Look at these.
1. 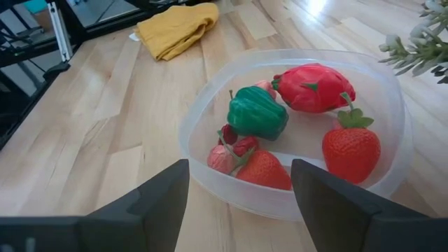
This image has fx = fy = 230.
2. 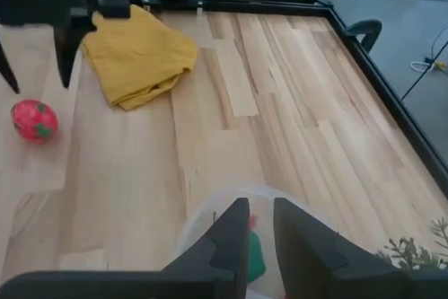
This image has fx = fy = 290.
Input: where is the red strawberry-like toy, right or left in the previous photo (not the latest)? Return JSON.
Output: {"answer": "right"}
